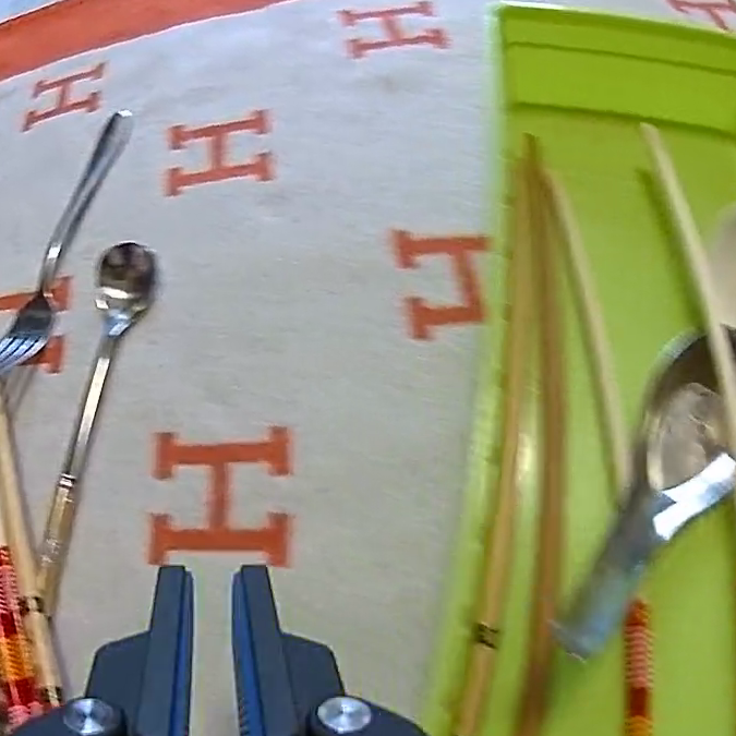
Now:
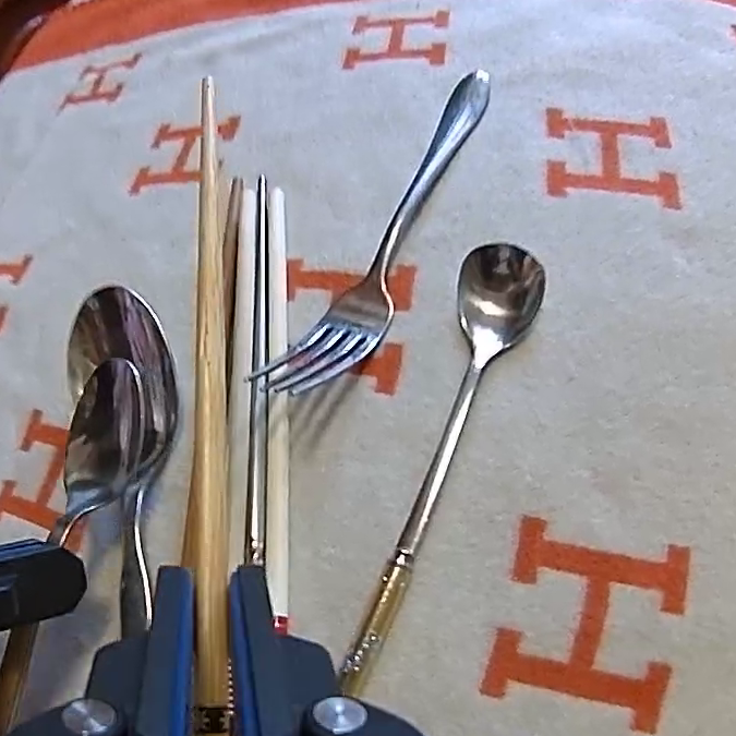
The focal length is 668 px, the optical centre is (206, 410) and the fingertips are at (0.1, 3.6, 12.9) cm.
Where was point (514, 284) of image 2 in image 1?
[133, 271]
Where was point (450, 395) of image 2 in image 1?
[92, 362]
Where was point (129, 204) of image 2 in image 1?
out of view
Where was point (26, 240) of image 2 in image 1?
out of view
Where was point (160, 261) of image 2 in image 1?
out of view
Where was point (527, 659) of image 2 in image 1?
[177, 532]
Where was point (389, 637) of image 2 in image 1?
[71, 538]
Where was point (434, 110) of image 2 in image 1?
[87, 150]
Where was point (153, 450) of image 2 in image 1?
out of view
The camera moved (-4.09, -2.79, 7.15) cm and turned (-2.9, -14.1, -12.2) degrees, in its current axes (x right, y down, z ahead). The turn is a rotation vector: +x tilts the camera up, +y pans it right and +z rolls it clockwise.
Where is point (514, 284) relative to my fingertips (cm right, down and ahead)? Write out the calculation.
Match in image 1: (133, 271)
Lens distortion: too large to triangulate
Depth ≈ 17.1 cm
Right of the camera ≈ 8.6 cm
Down from the camera ≈ -3.5 cm
From the fingertips = (right, down, depth) - fingertips = (8.6, -3.5, 17.1) - (0.1, 3.6, 12.9) = (8.5, -7.1, 4.2) cm
Between the fingers? no
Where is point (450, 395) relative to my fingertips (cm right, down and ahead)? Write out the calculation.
Match in image 1: (92, 362)
Lens distortion: too large to triangulate
Depth ≈ 17.5 cm
Right of the camera ≈ 6.7 cm
Down from the camera ≈ -0.4 cm
From the fingertips = (right, down, depth) - fingertips = (6.7, -0.4, 17.5) - (0.1, 3.6, 12.9) = (6.6, -4.0, 4.6) cm
Between the fingers? no
